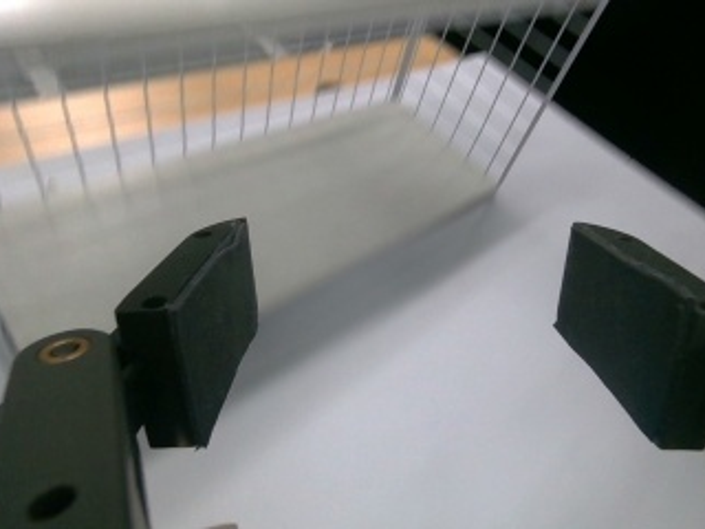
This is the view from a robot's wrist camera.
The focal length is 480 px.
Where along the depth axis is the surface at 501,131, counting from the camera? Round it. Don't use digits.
Fifty-five centimetres.
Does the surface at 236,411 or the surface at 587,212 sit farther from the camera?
The surface at 587,212.
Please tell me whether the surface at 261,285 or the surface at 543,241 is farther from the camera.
The surface at 543,241.
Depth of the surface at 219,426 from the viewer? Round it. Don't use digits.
Twenty-seven centimetres.
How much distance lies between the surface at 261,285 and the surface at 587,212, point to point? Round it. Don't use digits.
Thirty-five centimetres.
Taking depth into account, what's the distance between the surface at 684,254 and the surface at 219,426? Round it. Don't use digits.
Forty-eight centimetres.
